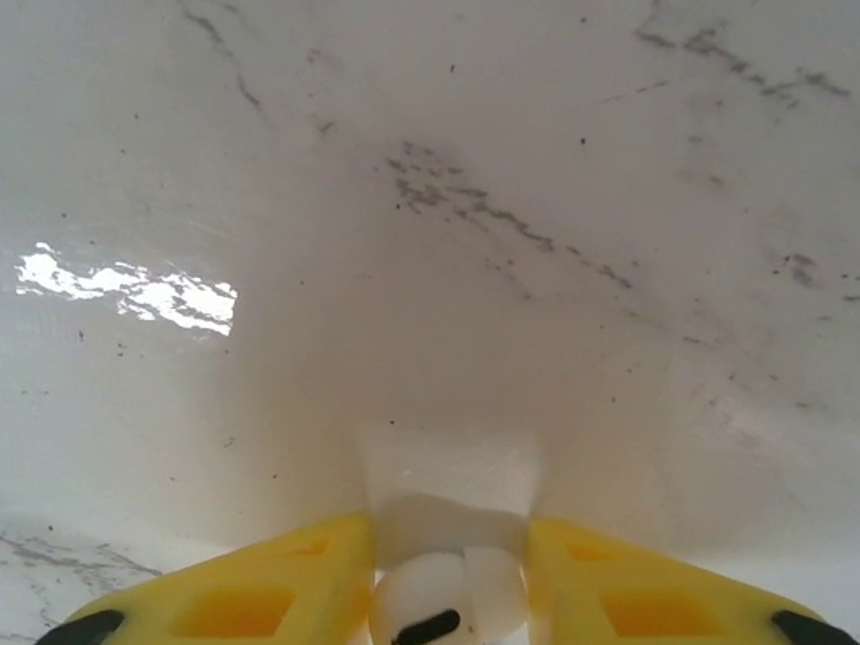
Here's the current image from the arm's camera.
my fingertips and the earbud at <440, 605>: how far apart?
0.4 inches.
